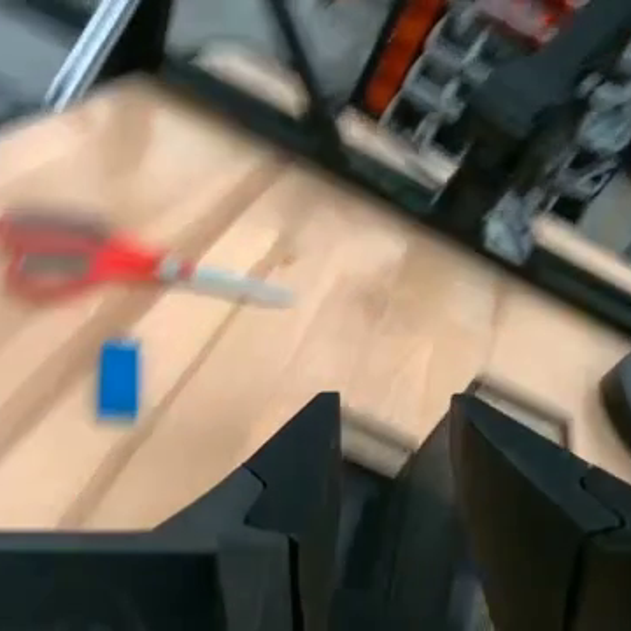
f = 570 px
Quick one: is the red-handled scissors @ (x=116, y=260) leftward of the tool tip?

yes

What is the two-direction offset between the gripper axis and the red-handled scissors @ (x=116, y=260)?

To center the red-handled scissors @ (x=116, y=260) on the tool axis, the gripper moves 15.4 centimetres to the left and 3.8 centimetres down.

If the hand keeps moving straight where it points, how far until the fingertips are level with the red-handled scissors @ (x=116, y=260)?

The fingertips would draw level with the red-handled scissors @ (x=116, y=260) after a forward move of 25.9 centimetres.

